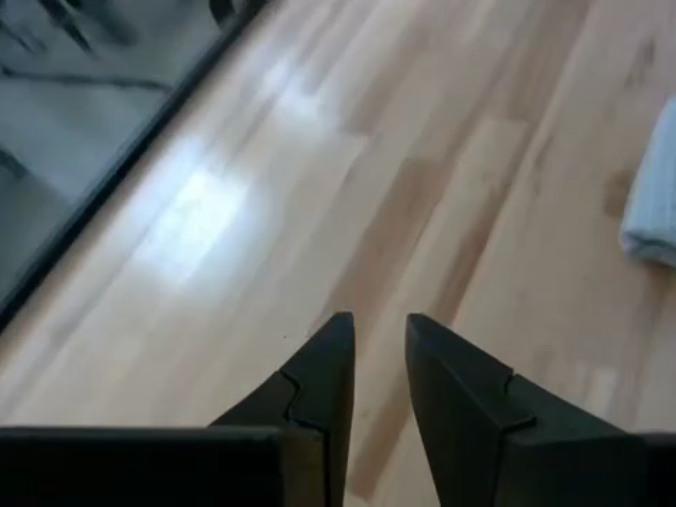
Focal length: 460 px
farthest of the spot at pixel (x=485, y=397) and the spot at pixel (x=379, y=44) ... the spot at pixel (x=379, y=44)
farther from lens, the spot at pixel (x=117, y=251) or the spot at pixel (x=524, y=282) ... the spot at pixel (x=117, y=251)
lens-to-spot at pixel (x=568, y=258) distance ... 270 millimeters
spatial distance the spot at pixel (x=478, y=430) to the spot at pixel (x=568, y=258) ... 241 millimeters
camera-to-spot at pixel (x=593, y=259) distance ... 264 millimeters
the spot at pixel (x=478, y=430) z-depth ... 61 millimeters
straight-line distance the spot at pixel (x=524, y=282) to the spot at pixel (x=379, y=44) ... 310 millimeters
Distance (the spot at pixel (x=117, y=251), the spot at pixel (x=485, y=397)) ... 457 millimeters
